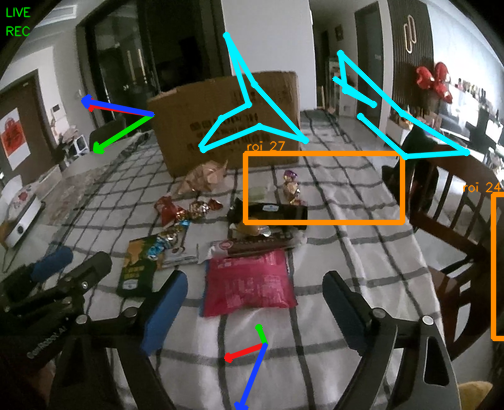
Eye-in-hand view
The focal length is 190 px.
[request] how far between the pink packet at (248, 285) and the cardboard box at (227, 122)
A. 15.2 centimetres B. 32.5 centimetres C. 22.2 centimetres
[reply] C.
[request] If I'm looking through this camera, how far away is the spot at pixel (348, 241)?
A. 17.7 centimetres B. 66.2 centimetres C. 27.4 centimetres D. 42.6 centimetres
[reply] A.
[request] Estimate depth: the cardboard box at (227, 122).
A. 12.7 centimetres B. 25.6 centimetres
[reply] B.
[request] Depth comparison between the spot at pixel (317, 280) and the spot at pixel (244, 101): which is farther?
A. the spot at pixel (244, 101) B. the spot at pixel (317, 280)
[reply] A.
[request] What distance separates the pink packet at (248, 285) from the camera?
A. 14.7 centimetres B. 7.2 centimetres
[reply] A.
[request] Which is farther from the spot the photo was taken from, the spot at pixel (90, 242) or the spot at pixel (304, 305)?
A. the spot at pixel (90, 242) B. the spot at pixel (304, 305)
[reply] A.
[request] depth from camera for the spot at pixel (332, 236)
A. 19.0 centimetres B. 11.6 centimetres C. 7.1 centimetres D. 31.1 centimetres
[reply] A.
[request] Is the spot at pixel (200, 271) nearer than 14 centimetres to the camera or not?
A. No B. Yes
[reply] A.
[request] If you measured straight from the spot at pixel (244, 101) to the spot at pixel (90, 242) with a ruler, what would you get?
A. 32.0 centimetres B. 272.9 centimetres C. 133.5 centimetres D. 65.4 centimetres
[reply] A.
